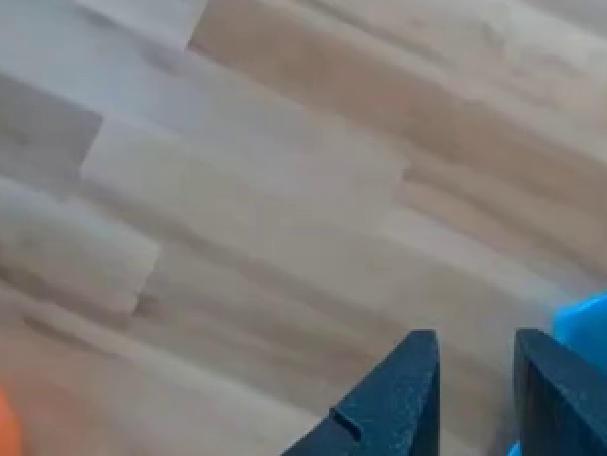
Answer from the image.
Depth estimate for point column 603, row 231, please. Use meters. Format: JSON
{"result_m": 0.299}
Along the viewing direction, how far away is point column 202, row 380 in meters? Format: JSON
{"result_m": 0.308}
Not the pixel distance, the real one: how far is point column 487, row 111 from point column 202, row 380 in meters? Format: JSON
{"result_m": 0.184}
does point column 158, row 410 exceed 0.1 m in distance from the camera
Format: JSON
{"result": true}
